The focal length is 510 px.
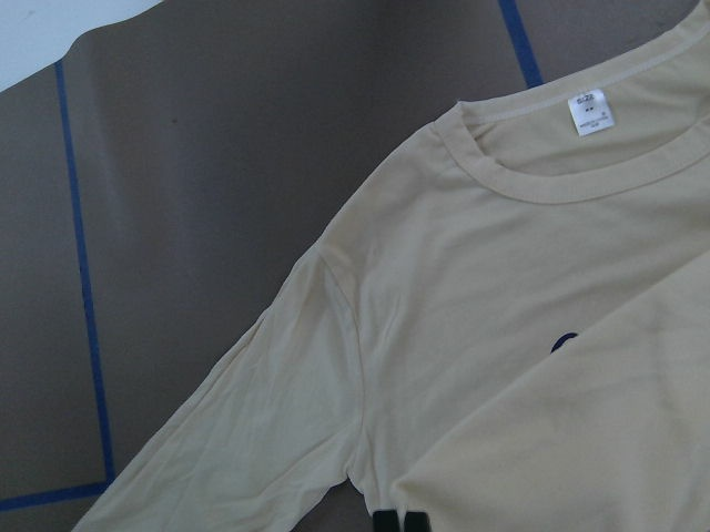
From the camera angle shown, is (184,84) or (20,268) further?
(20,268)

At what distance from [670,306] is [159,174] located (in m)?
0.38

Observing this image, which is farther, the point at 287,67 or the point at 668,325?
the point at 287,67

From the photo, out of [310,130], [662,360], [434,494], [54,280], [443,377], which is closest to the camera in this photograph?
[434,494]

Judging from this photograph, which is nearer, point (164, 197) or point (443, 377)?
point (443, 377)

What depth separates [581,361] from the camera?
10.36 inches

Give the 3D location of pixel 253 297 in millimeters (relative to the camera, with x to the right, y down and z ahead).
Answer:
(-78, 25, 388)

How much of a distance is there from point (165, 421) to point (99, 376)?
3.09 inches

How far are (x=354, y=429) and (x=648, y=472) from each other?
0.17 metres

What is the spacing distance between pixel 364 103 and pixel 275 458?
26.3cm

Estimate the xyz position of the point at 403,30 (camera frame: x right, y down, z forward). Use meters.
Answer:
(0.034, -0.169, 0.369)

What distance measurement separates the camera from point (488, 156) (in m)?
0.34

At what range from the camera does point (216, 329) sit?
0.40 metres

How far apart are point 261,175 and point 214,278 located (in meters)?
0.09

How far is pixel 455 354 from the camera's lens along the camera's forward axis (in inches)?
12.92

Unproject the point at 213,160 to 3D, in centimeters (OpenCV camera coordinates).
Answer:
(-11.6, -8.5, 41.6)

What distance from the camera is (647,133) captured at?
304 mm

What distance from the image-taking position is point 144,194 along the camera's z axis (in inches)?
17.24

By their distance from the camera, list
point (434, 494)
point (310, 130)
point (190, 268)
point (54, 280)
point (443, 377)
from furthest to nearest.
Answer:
point (54, 280), point (190, 268), point (310, 130), point (443, 377), point (434, 494)

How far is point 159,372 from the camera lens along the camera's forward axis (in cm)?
41.1

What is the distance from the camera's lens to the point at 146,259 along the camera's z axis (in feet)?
1.41

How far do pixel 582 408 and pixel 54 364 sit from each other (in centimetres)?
42.7

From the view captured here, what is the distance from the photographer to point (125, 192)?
44.6 cm
